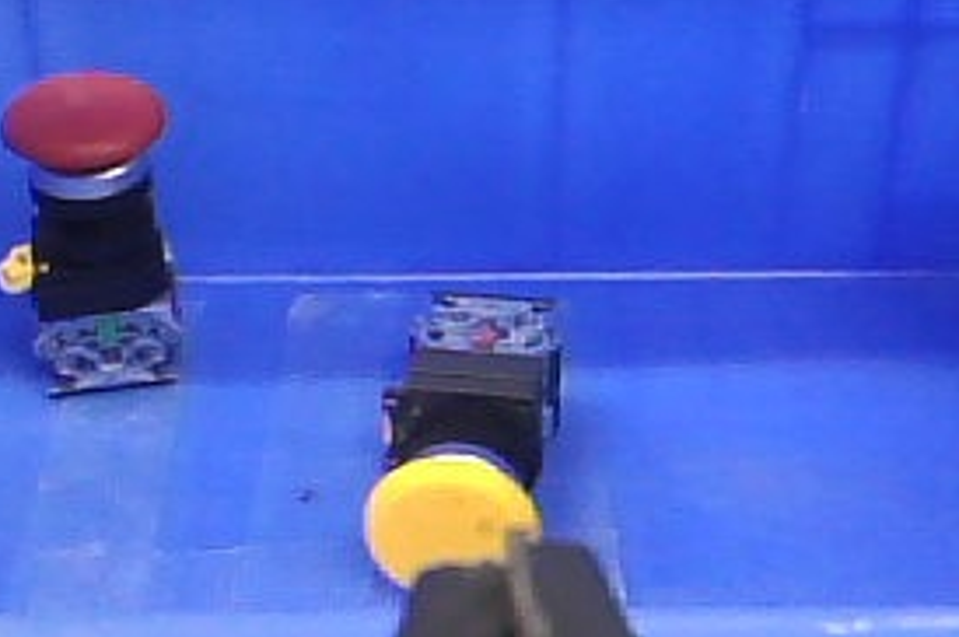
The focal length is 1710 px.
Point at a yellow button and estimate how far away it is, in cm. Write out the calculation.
Pixel: (442, 512)
Edge pixels: (369, 534), (524, 492)
Apparent span = √((524 − 369)² + (534 − 492)²) = 161 px
Real span ≈ 3.4 cm
Depth = focal length × real span ÷ apparent span = 1710 × 3.4 ÷ 161 = 36.1 cm
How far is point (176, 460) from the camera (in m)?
0.399
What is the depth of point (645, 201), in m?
0.449
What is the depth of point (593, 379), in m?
0.424
